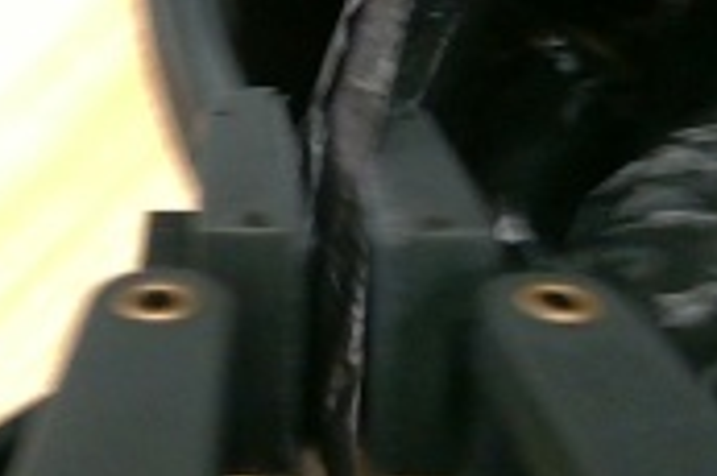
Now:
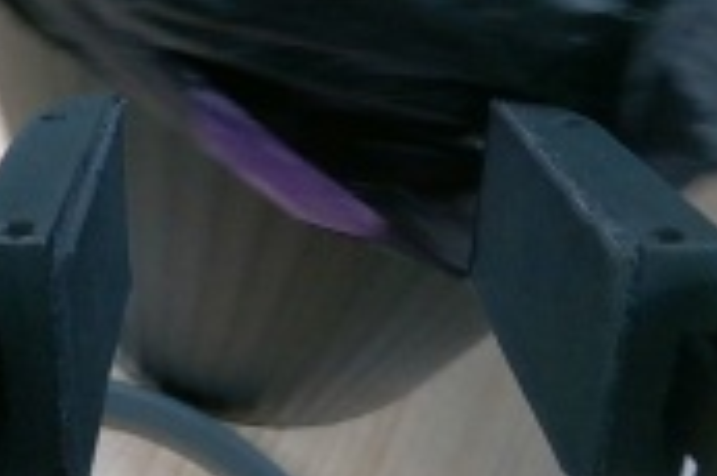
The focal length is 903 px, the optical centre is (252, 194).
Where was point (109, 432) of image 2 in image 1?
out of view
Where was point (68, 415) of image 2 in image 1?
on the gripper
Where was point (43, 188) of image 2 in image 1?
on the gripper
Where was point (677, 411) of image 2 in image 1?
on the gripper
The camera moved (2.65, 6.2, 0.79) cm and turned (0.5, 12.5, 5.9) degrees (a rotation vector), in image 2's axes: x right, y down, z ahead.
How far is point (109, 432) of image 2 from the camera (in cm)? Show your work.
Same point in image 1: out of view, so can't triangulate
Depth by eye ~ 33.5 cm
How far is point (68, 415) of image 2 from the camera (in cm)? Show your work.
Same point in image 1: it moves with the camera, so can't triangulate
Depth by eye ~ 8.4 cm
